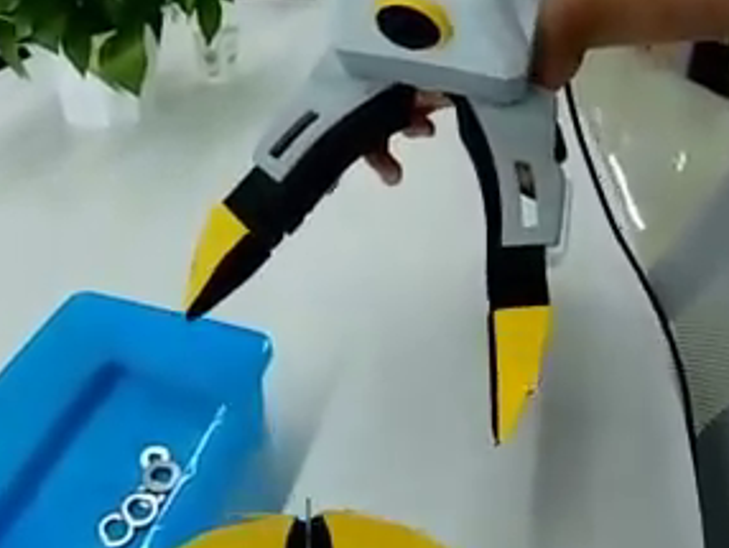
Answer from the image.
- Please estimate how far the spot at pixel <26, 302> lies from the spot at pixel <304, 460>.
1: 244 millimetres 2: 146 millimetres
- 1: 244 millimetres
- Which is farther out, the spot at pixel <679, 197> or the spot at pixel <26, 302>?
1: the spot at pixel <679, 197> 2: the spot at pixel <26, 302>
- 1: the spot at pixel <679, 197>
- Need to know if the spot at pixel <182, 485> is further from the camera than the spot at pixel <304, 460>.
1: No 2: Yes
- 1: No
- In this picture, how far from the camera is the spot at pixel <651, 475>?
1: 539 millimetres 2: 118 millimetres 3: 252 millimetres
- 3: 252 millimetres
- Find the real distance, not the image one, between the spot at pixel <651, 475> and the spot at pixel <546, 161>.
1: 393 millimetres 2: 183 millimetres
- 2: 183 millimetres
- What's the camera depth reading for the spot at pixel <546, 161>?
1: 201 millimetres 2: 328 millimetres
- 1: 201 millimetres
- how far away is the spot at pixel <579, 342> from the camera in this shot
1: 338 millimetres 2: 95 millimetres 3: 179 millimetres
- 1: 338 millimetres
